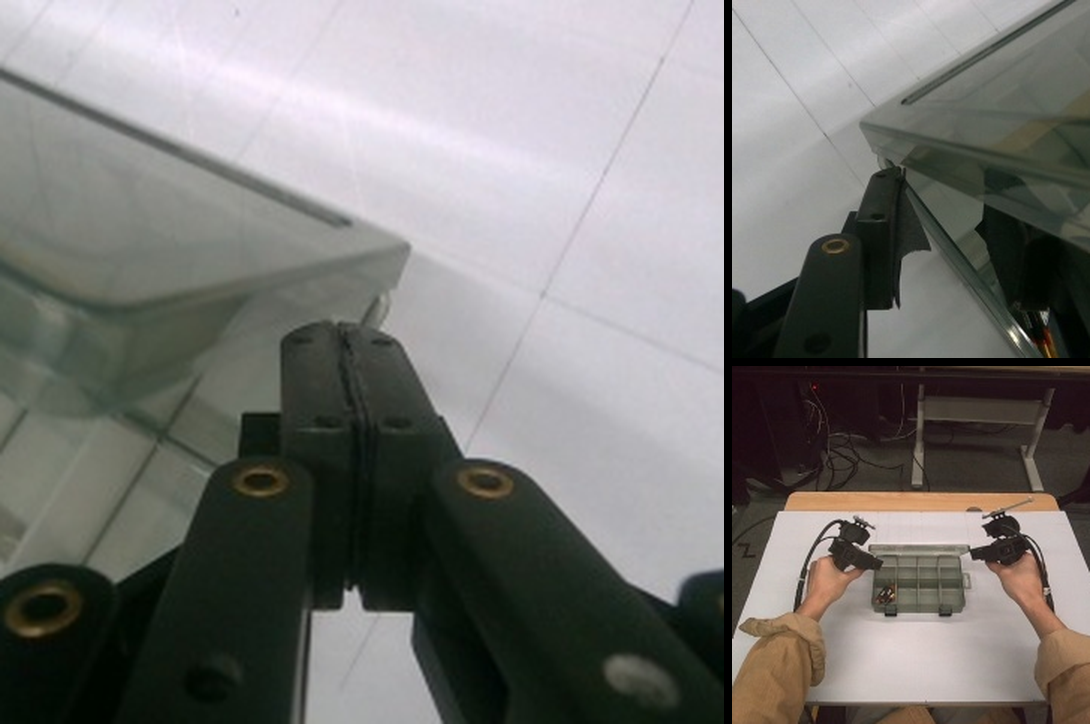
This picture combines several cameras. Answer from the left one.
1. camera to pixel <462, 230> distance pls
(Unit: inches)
9.0
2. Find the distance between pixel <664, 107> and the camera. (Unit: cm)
24.2
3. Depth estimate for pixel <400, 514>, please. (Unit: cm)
8.4
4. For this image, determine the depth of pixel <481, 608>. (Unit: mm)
63
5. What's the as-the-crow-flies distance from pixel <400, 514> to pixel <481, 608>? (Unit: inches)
0.9
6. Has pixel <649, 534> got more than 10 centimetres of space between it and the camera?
yep
